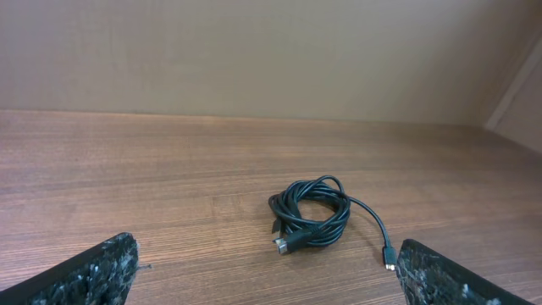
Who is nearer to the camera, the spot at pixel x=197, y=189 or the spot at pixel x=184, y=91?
spot at pixel x=197, y=189

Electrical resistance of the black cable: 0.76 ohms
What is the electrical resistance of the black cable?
The black cable has an electrical resistance of 0.76 ohms.

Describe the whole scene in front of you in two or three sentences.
A dark, coiled cable with connectors on its ends lies on a brown wood-grain surface. Behind the surface is a plain beige wall, and two dark gripper fingers show at the bottom left and bottom right.

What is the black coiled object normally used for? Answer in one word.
Connecting

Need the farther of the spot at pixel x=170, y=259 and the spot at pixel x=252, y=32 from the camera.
spot at pixel x=252, y=32

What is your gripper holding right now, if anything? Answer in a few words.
Nothing, it's empty.

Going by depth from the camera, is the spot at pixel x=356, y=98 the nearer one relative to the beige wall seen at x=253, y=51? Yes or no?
No

